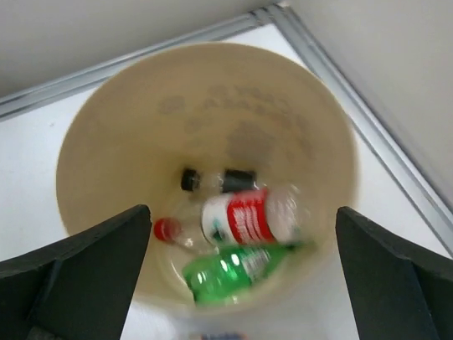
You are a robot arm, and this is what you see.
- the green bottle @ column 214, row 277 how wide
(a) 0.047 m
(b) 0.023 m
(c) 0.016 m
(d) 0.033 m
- a
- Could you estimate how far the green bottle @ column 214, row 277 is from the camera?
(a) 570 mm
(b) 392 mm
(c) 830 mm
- b
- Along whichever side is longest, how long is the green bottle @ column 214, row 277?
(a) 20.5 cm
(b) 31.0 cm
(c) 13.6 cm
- c
